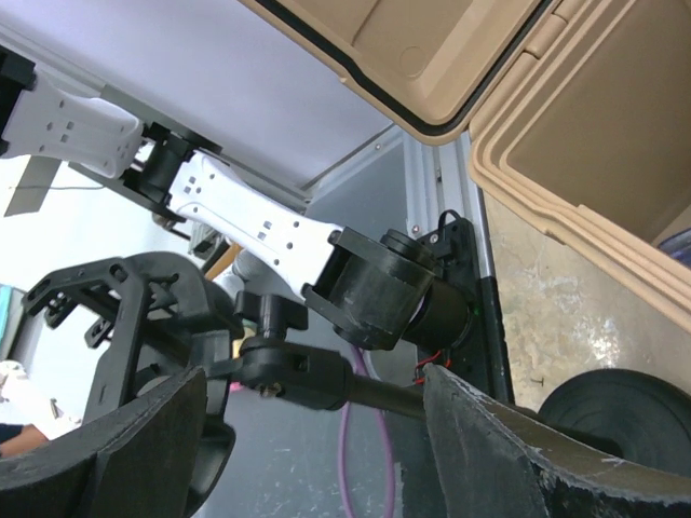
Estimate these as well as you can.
**Question:** Does the camera see the spot at (638, 396) from a shorter distance than the spot at (408, 101)?
**Answer:** no

**Question:** Does the camera see the spot at (245, 202) from a shorter distance than the spot at (124, 77)?
**Answer:** yes

**Question:** Guess how far the spot at (335, 431) is from the lens. Give it in centimetres.
**Answer:** 49.2 cm

**Question:** The spot at (401, 178) is how far from the camera, in centimetres?
**Answer:** 55.3 cm

**Question:** what is distance of the spot at (288, 432) to the camera
Give it in centimetres.
**Answer:** 54.9 cm

